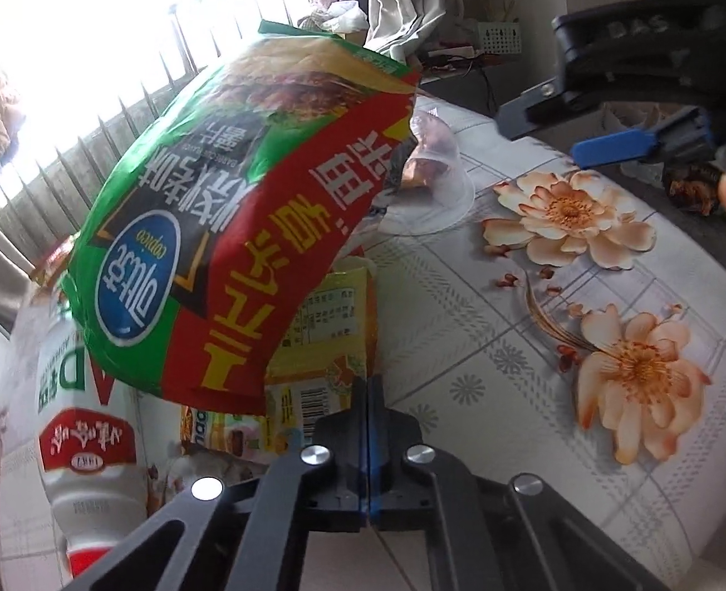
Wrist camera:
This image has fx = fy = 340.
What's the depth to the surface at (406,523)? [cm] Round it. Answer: 6 cm.
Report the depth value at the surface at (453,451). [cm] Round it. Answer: 11 cm.
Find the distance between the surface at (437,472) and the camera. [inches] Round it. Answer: 3 in.
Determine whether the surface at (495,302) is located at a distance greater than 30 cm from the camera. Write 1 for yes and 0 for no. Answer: 0
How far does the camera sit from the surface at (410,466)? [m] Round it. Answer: 0.07 m.
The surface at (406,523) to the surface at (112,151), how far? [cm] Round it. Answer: 207 cm.
